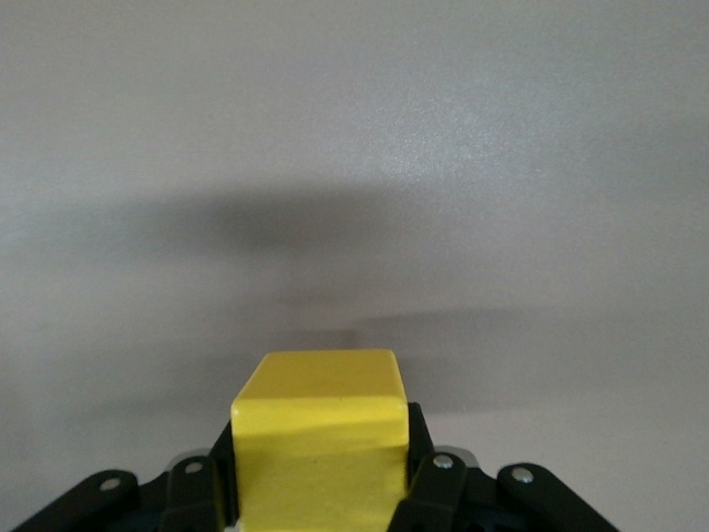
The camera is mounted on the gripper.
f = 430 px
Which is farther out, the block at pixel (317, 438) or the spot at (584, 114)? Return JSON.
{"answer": "spot at (584, 114)"}
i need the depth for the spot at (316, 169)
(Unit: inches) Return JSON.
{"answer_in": 7.2}
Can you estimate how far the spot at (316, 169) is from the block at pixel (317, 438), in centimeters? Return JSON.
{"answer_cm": 10.9}
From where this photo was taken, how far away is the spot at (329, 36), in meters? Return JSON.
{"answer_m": 0.172}
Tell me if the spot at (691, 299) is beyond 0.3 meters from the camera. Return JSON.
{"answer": false}
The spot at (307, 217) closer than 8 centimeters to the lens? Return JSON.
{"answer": false}
